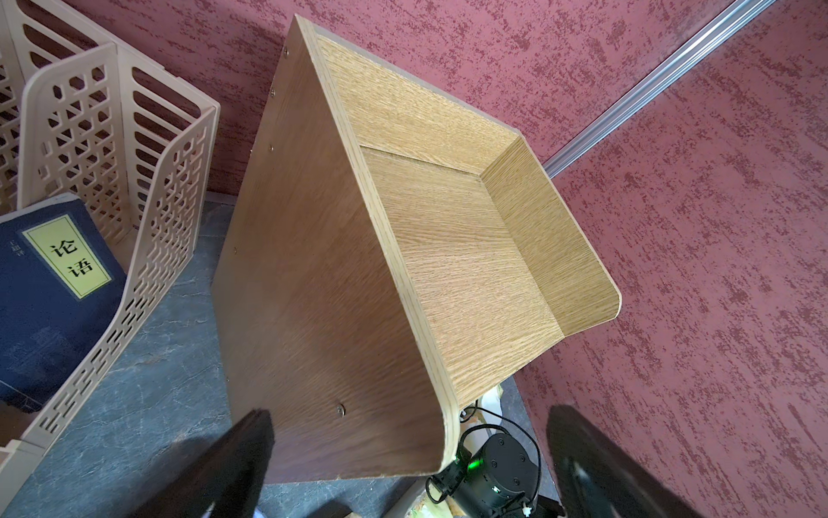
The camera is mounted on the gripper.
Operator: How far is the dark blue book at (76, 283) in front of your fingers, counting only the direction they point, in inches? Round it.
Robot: It's 7 in.
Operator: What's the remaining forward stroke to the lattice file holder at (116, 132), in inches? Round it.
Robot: 10 in more.
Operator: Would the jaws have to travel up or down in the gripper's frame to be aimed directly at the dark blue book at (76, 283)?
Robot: To aim directly at the dark blue book at (76, 283), the end effector must shift, in its own frame, down.
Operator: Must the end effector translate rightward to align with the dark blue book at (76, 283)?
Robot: no
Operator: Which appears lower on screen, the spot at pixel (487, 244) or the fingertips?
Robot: In the image, the fingertips appear lower than the spot at pixel (487, 244).
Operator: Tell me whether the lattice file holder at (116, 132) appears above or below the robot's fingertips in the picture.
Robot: In the picture, the lattice file holder at (116, 132) is above the robot's fingertips.
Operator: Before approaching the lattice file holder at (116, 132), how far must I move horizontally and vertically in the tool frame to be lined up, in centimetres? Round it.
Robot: Move 30 cm to the left and 6 cm up.
